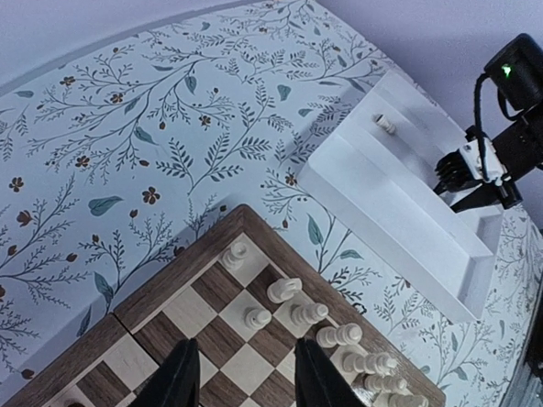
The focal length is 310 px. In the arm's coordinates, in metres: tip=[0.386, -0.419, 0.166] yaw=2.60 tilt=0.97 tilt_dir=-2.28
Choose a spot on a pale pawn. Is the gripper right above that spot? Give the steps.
Pale pawn: pixel (281, 291)
Spot straight below the gripper: (205, 352)
Gap right in the picture ≈ 0.049 m
Gap up in the picture ≈ 0.045 m
Picture right, in the arm's axes = (cos(yaw), sin(yaw)) = (cos(2.60), sin(2.60)) = (-0.857, 0.516)
Picture up, in the arm's axes = (-sin(yaw), cos(yaw)) = (-0.516, -0.857)
Move = gap right * picture right + gap up * picture up = 0.049 * (-0.857, 0.516) + 0.045 * (-0.516, -0.857) = (-0.065, -0.013) m
Goal = tip + move = (0.386, -0.419) + (-0.065, -0.013) = (0.321, -0.432) m
Length of the move = sqrt((-0.065)^2 + (-0.013)^2) = 0.066 m
Lined up (within 0.02 m)? 0.066 >= 0.02, so no
